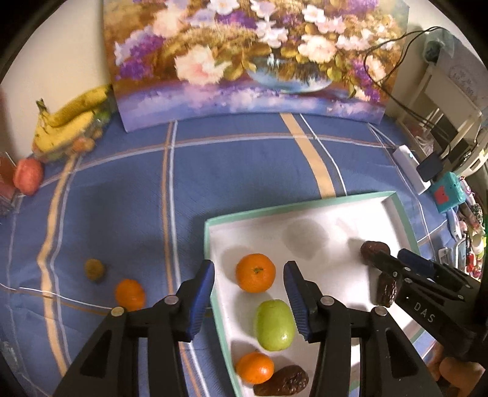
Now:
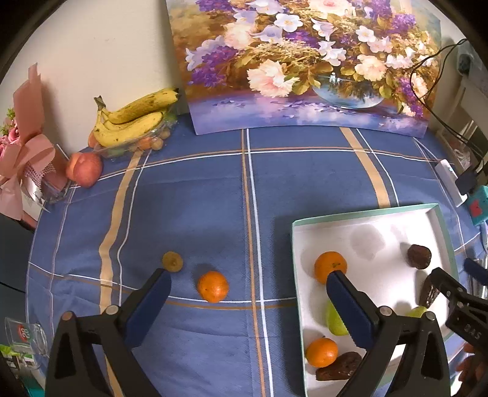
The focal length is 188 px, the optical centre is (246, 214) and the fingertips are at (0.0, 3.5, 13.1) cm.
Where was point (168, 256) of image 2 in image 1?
[88, 263]
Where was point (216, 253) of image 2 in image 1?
[135, 259]
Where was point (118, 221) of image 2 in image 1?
[52, 230]
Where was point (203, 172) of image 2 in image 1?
[126, 171]
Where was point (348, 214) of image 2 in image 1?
[281, 207]
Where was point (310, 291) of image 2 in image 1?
[234, 299]
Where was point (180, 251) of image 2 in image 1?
[101, 258]
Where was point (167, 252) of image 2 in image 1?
[88, 259]
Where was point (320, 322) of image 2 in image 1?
[250, 334]
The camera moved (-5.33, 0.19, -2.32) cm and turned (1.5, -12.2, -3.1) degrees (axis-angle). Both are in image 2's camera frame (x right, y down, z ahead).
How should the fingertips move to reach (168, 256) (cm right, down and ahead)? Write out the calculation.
In image 1: (88, 263)
Lens distortion: too large to triangulate
Depth by eye ≈ 21.3 cm
Right of the camera ≈ -9.7 cm
Down from the camera ≈ 5.1 cm
From the fingertips = (right, down, depth) − fingertips = (-9.7, 5.1, 21.3) − (0.0, 3.5, 13.1) = (-9.7, 1.6, 8.2) cm
Would closing now pinch that exact spot? no
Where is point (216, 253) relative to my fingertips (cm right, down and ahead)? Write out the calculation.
In image 1: (135, 259)
Lens distortion: too large to triangulate
Depth by eye ≈ 23.0 cm
Right of the camera ≈ -3.8 cm
Down from the camera ≈ 4.9 cm
From the fingertips = (right, down, depth) − fingertips = (-3.8, 4.9, 23.0) − (0.0, 3.5, 13.1) = (-3.8, 1.4, 9.9) cm
Would closing now pinch that exact spot? no
